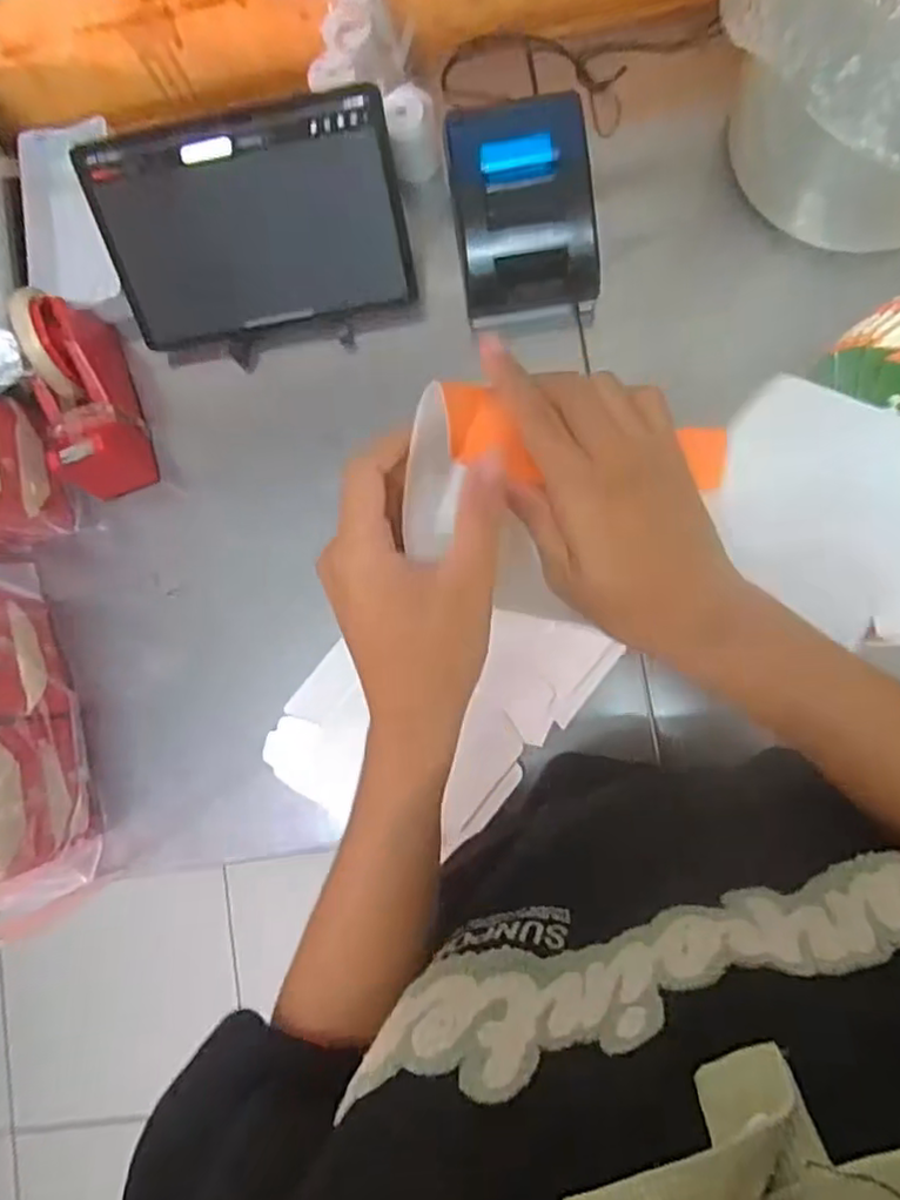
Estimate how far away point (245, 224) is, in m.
0.603
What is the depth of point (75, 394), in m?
0.599
